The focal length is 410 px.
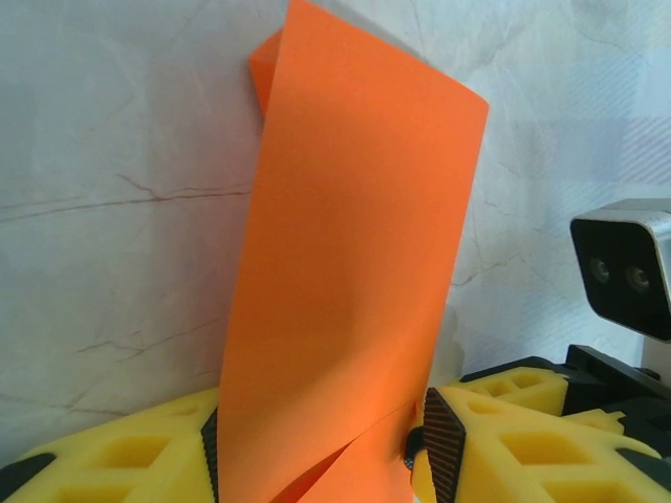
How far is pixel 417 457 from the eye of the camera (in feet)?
0.454

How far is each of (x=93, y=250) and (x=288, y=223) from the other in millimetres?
35

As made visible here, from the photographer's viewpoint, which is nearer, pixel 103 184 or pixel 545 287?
pixel 103 184

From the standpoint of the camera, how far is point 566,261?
0.810ft

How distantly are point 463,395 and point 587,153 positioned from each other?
0.709ft

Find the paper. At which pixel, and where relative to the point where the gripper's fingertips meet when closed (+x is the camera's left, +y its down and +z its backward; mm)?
(346, 261), offset (-3, -33, -3)

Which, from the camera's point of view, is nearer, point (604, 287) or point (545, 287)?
point (604, 287)

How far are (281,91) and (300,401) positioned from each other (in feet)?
0.221

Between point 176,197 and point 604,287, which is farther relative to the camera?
point 604,287

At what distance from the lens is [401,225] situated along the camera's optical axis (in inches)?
4.30

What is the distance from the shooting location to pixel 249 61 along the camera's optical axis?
0.083m

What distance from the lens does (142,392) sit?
0.080 m

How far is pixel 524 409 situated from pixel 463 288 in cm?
9.0

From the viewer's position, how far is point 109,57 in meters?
0.066

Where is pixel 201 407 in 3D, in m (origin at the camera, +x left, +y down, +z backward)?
(0.025, 0.030, -0.079)

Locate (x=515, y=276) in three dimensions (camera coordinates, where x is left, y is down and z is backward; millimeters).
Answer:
(-89, 11, -196)

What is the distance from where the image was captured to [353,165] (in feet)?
0.297

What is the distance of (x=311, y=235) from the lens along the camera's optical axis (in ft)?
0.282
